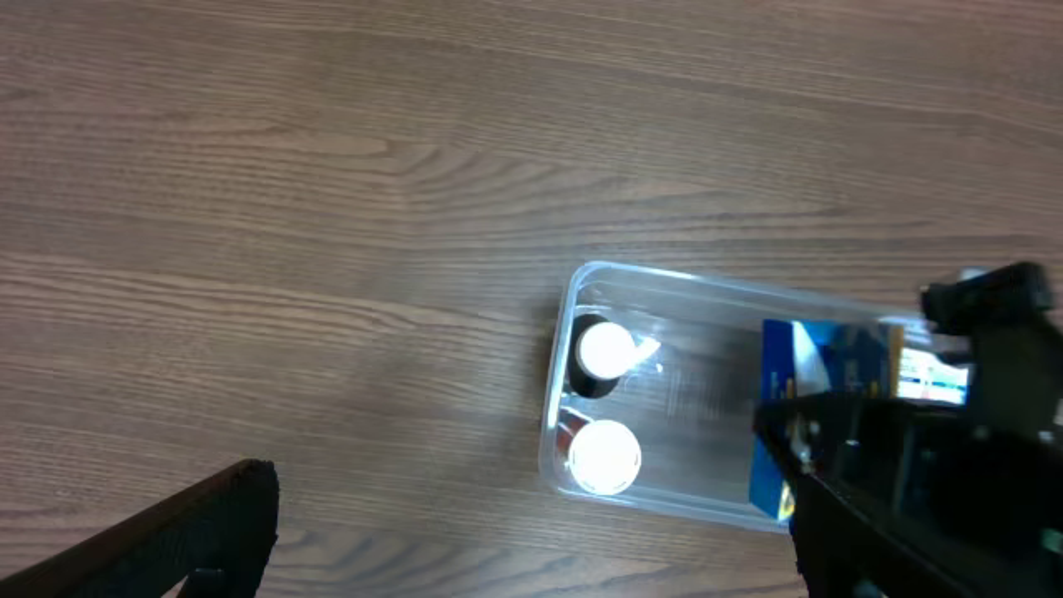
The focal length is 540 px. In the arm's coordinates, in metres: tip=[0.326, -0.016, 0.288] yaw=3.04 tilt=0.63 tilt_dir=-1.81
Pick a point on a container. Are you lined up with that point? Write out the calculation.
Container: pixel (681, 399)
Spot straight below the gripper: (486, 415)
Offset right in the picture: about 0.143 m
Offset up in the picture: about 0.013 m
Picture right, in the arm's axes = (cos(yaw), sin(yaw)) = (cos(3.04), sin(3.04)) = (-0.995, 0.101)
Picture up, in the arm's axes = (-sin(yaw), cos(yaw)) = (-0.101, -0.995)
Move = offset right * picture right + offset up * picture up = 0.143 * (-0.995, 0.101) + 0.013 * (-0.101, -0.995) = (-0.144, 0.002) m
Target = tip + move = (0.326, -0.016) + (-0.144, 0.002) = (0.182, -0.014) m
Distance to move = sqrt((-0.144)^2 + 0.002^2) = 0.144 m
Lined up (within 0.02 m)? 0.144 >= 0.02, so no
